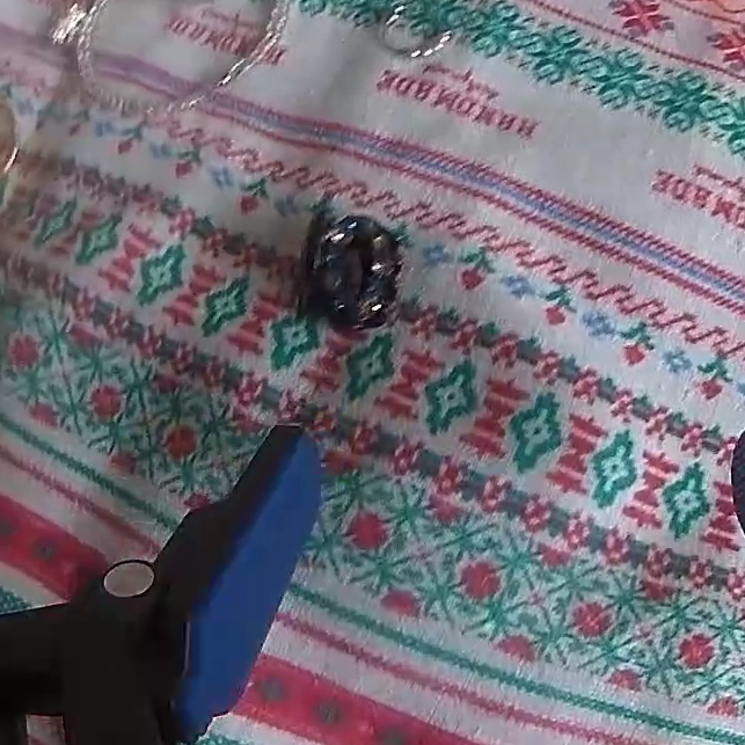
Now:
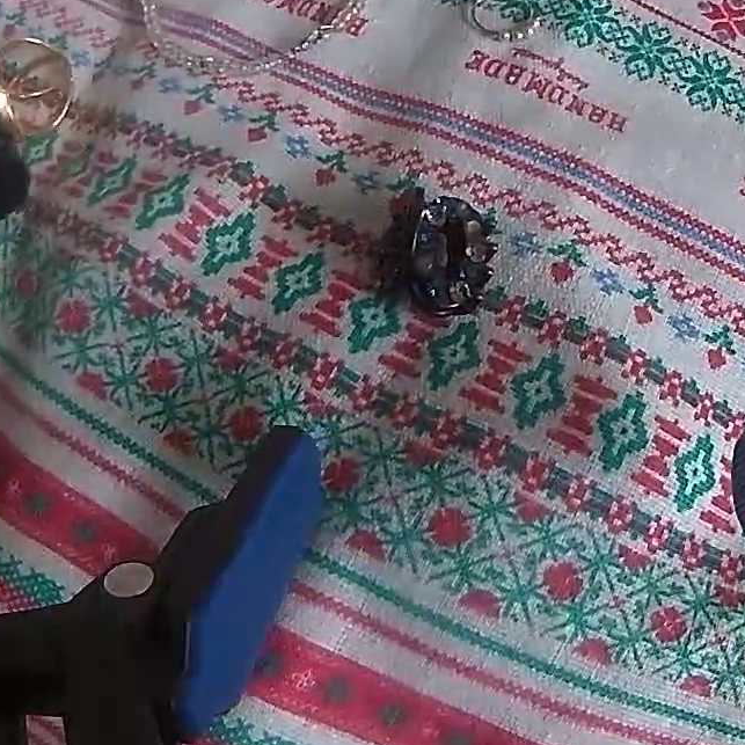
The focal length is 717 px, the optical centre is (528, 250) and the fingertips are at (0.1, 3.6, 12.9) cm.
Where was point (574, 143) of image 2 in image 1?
[482, 152]
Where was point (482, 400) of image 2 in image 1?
[396, 408]
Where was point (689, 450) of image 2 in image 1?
[607, 446]
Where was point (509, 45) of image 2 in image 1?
[418, 62]
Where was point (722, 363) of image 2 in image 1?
[640, 358]
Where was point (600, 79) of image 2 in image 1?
[510, 87]
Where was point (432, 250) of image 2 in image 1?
[339, 268]
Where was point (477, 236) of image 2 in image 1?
[386, 252]
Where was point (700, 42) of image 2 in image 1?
[611, 41]
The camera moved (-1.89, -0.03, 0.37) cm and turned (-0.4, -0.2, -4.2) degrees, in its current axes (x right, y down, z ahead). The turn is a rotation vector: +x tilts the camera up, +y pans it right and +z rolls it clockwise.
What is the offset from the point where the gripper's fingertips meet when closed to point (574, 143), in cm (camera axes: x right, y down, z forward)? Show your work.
In image 1: (482, 152)
Lens distortion: small
Corrected for the turn = (482, 152) rotated by (0.4, 0.2, 4.2) degrees = (492, 144)
Disparity in x = 492 - 574 = -82 px
Pixels from centre = 492 - 528 = -36 px
Depth = (focal length · move right - pixels from centre · move ahead) / disparity = (717 · (-1.89) - (-36) · 0.37) / (-82) = (-1355.13 - (-13.32)) / (-82) = -1341.81 / (-82) = 16.4 cm
Right of the camera = (x - centre x) · depth / focal length = (574 - 528) · 16.4 / 717 = 1.1 cm
Down from the camera = (y - centre y) · depth / focal length = (143 - 250) · 16.4 / 717 = -2.4 cm
Offset = (right, down, depth) - fingertips = (1.1, -2.4, 16.4) - (0.1, 3.6, 12.9) = (1.0, -6.0, 3.5) cm
If I closed now, would that point be between the fingertips? no
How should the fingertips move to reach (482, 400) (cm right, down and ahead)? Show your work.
In image 1: (396, 408)
Lens distortion: small
Corrected for the turn = (396, 408) rotated by (0.4, 0.2, 4.2) degrees = (388, 393)
Disparity in x = 388 - 482 = -94 px
Pixels from centre = 388 - 528 = -140 px
Depth = (focal length · move right - pixels from centre · move ahead) / disparity = (717 · (-1.89) - (-140) · 0.37) / (-94) = (-1355.13 - (-51.8)) / (-94) = -1303.33 / (-94) = 13.9 cm
Right of the camera = (x - centre x) · depth / focal length = (482 - 528) · 13.9 / 717 = -0.9 cm
Down from the camera = (y - centre y) · depth / focal length = (400 - 250) · 13.9 / 717 = 2.9 cm
Offset = (right, down, depth) - fingertips = (-0.9, 2.9, 13.9) - (0.1, 3.6, 12.9) = (-1.0, -0.7, 1.0) cm
If I closed now, would that point be between the fingertips? maybe
